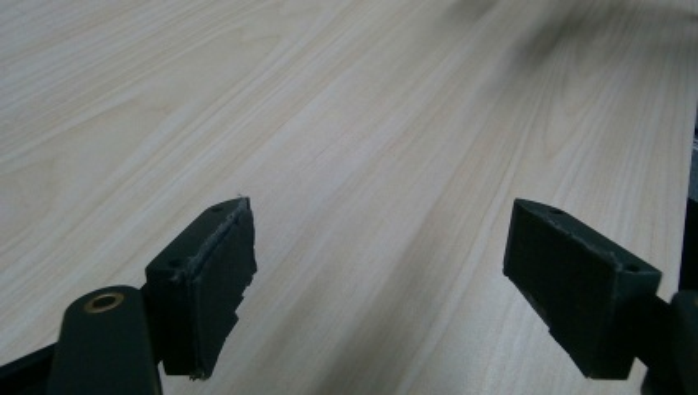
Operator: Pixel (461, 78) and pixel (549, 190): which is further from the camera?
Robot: Pixel (461, 78)
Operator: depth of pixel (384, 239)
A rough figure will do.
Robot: 6 in
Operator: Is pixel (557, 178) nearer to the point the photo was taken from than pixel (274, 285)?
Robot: No
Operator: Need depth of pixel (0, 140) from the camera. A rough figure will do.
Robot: 6 in
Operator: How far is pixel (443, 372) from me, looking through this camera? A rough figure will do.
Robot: 5 in
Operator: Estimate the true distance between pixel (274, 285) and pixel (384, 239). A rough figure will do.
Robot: 2 in
